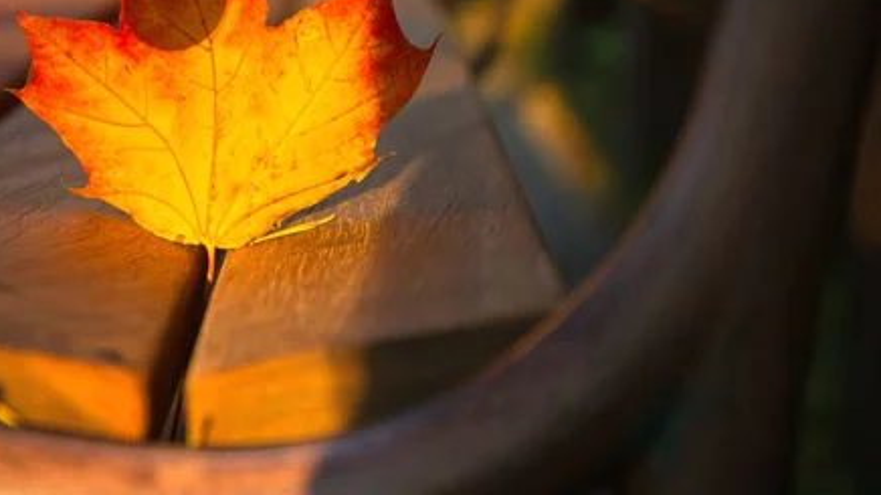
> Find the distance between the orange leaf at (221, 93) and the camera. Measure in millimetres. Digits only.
338
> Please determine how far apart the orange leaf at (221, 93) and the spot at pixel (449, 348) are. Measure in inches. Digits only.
3.6
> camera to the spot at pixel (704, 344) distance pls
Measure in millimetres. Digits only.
285
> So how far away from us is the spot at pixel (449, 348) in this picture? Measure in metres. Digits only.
0.288
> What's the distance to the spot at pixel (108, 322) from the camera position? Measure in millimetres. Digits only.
292
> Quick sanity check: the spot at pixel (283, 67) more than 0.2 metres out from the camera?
Yes.
